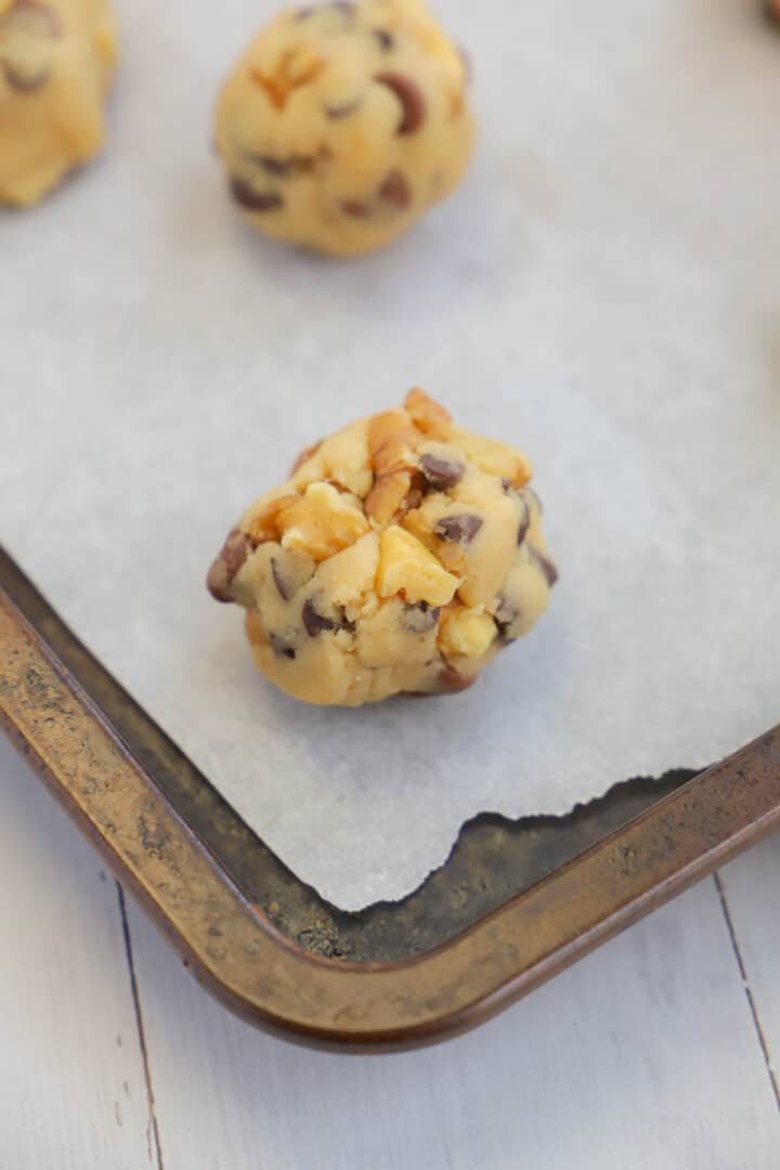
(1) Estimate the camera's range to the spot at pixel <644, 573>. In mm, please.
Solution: It's roughly 294 millimetres from the lens.
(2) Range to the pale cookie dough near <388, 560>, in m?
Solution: Estimated at 0.261 metres.
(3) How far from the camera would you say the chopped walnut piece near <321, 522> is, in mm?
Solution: It's about 264 millimetres away.
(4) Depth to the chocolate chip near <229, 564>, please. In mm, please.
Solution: About 272 millimetres.
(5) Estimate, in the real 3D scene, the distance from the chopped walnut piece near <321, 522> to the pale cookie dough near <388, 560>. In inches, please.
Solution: Close to 0.4 inches.
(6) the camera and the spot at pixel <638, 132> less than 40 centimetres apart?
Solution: yes
